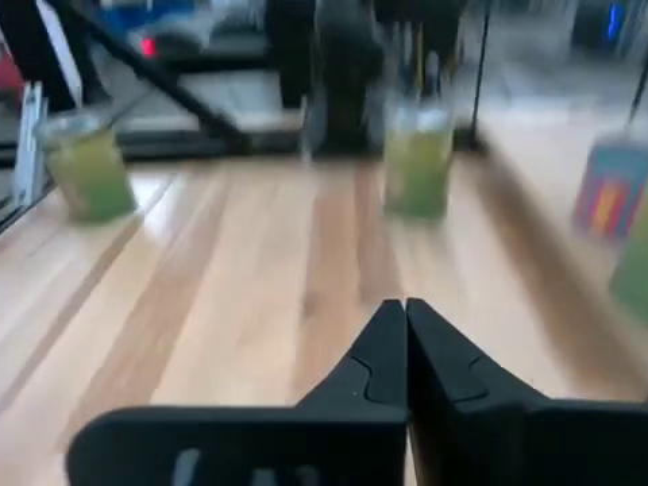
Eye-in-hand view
How far is the silver-topped green-labelled can at 74,135 from where the picture was taken (cm)? Leave out the unit.
Answer: 40.5
How much length does the silver-topped green-labelled can at 74,135 have (cm)? Leave out the unit.
Answer: 10.9
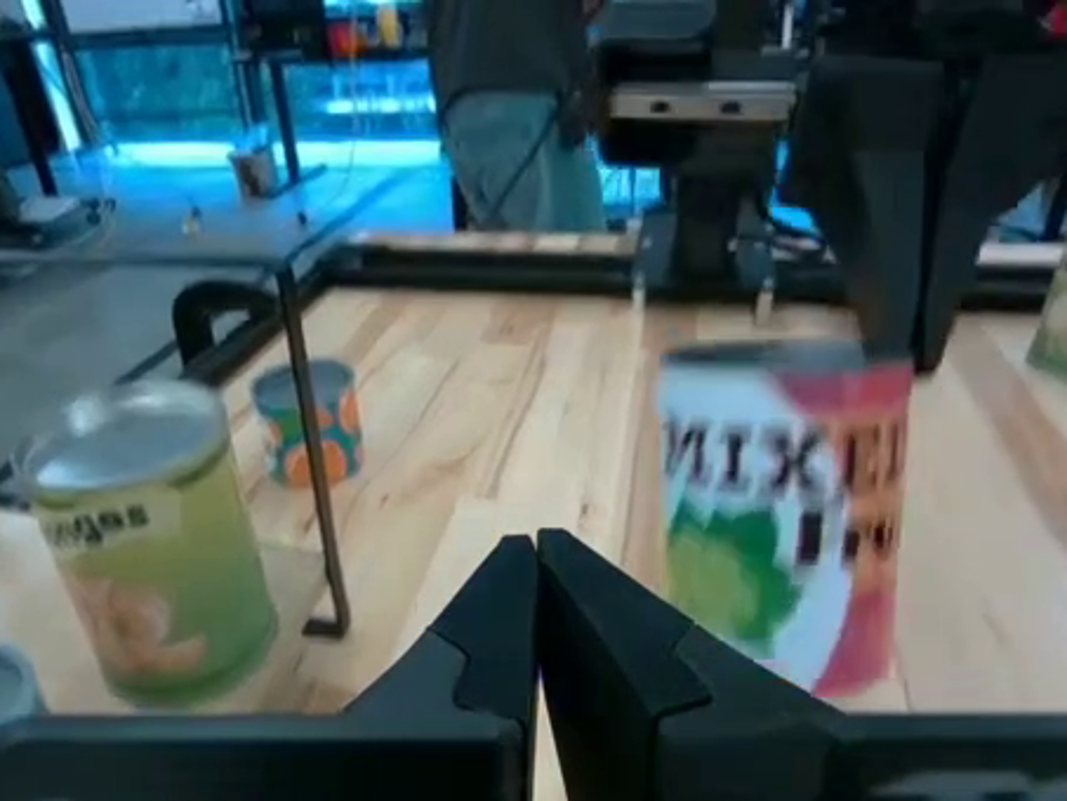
How far is the can at 126,469 from where the picture was taken (cm)? Leave out the unit.
Answer: 23.0
How much length does the can at 126,469 have (cm)? Leave out the unit.
Answer: 11.3
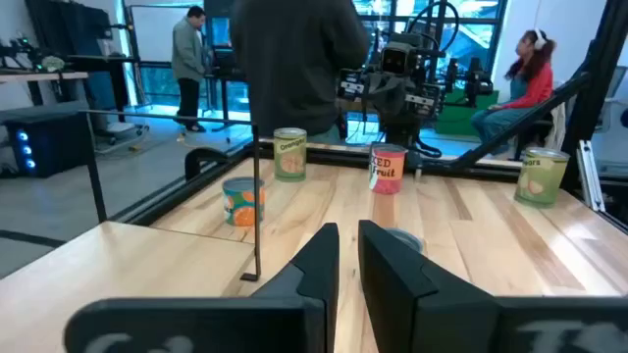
How far is the can at 290,136 from where the picture was taken (cm)? Leave out the unit.
Answer: 62.9
